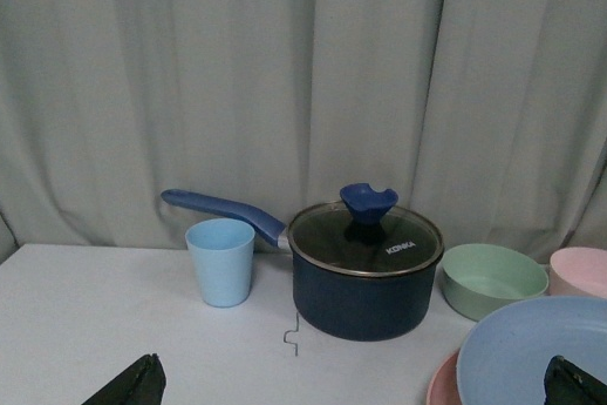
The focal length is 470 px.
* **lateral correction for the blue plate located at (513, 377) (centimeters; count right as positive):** 18.9
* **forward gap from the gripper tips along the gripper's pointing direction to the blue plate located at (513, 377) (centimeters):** 24.4
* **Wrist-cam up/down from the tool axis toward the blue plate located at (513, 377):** down
